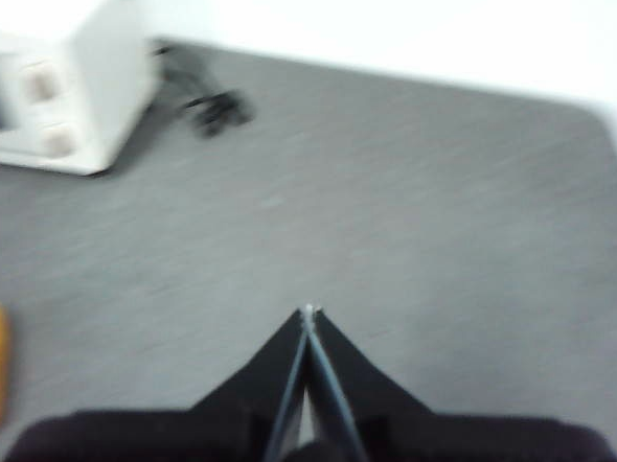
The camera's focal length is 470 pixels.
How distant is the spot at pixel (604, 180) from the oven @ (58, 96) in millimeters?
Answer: It comes to 746 millimeters.
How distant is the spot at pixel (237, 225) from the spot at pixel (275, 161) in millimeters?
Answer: It comes to 133 millimeters.
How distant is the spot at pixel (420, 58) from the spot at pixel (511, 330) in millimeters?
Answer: It comes to 517 millimeters.
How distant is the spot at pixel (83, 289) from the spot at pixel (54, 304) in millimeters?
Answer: It comes to 30 millimeters.
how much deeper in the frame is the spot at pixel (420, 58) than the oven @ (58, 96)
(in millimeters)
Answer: My estimate is 352 millimeters.
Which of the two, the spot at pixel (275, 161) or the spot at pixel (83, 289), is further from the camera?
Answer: I'd go with the spot at pixel (275, 161).
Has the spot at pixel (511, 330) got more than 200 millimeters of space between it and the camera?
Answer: Yes.
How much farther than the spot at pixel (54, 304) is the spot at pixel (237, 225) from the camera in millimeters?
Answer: I'd say 97 millimeters.
